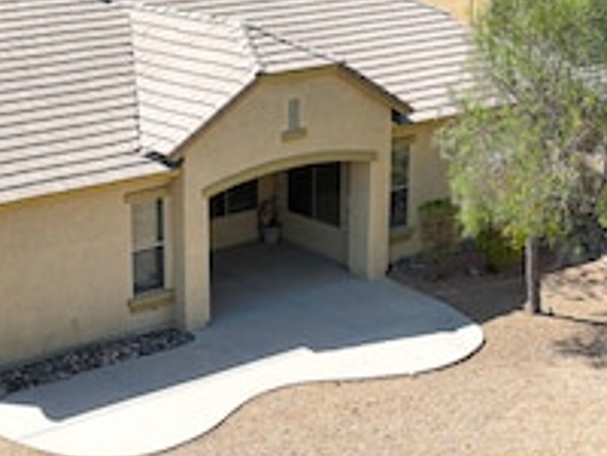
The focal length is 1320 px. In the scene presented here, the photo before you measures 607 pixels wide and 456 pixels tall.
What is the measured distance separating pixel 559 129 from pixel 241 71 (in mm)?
5139

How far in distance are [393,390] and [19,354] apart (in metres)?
5.69

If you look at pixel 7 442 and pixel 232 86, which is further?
pixel 232 86

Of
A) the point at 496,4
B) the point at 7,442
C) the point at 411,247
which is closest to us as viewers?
the point at 7,442

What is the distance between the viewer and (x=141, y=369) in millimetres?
20239

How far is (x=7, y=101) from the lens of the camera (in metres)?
21.1

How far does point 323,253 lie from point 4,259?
24.4ft

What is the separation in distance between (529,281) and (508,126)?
3186 millimetres

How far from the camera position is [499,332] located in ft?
72.4

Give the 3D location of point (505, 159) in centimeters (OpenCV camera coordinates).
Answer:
(317, -108, 2103)

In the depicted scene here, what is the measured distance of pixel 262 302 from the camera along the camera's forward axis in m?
23.0

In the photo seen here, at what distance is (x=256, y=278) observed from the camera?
2414cm

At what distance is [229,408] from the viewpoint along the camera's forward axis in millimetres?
18863

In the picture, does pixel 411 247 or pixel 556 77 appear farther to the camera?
pixel 411 247

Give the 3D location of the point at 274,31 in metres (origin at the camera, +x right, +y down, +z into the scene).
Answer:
(-0.57, -3.81, 25.64)

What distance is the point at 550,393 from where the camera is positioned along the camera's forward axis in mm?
19697

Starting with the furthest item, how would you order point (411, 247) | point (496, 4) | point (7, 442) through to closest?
point (411, 247) → point (496, 4) → point (7, 442)

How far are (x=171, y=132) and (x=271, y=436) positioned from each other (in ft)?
18.1

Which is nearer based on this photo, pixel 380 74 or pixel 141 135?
pixel 141 135

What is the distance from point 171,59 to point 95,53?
140cm

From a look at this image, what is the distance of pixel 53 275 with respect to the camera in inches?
794

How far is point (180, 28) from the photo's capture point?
23.2 m

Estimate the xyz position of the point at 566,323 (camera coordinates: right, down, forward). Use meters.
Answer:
(4.41, 1.60, 22.58)
